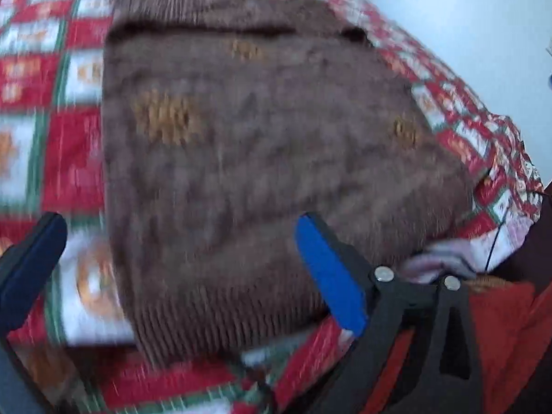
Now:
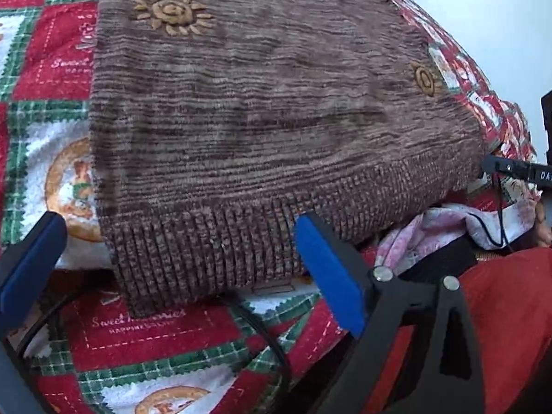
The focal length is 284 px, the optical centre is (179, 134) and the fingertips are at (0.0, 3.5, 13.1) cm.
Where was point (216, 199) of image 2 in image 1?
[210, 285]
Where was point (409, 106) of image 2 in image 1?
[386, 167]
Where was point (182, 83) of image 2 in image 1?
[179, 194]
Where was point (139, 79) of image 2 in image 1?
[144, 193]
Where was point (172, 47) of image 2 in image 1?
[168, 158]
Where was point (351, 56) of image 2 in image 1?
[330, 130]
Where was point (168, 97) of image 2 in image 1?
[168, 208]
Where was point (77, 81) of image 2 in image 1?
[92, 192]
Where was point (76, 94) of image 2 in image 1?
[93, 205]
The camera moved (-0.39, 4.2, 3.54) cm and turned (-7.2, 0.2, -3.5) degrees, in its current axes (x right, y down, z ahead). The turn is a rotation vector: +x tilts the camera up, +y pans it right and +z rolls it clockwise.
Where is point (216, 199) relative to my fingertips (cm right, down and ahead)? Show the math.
In image 1: (210, 285)
Lens distortion: too large to triangulate
Depth by eye ≈ 12.3 cm
Right of the camera = (x - centre x) · depth / focal length = (216 - 179) · 12.3 / 284 = 1.6 cm
Down from the camera = (y - centre y) · depth / focal length = (199 - 134) · 12.3 / 284 = 2.8 cm
Offset = (right, down, depth) - fingertips = (1.6, 2.8, 12.3) - (0.0, 3.5, 13.1) = (1.6, -0.7, -0.8) cm
If I closed now, would that point be between the fingertips? yes
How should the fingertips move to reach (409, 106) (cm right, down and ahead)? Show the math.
In image 1: (386, 167)
Lens distortion: too large to triangulate
Depth by eye ≈ 18.9 cm
Right of the camera ≈ 20.4 cm
Down from the camera ≈ -2.4 cm
Offset = (right, down, depth) - fingertips = (20.4, -2.4, 18.9) - (0.0, 3.5, 13.1) = (20.4, -5.9, 5.8) cm
If I closed now, would that point be between the fingertips? no
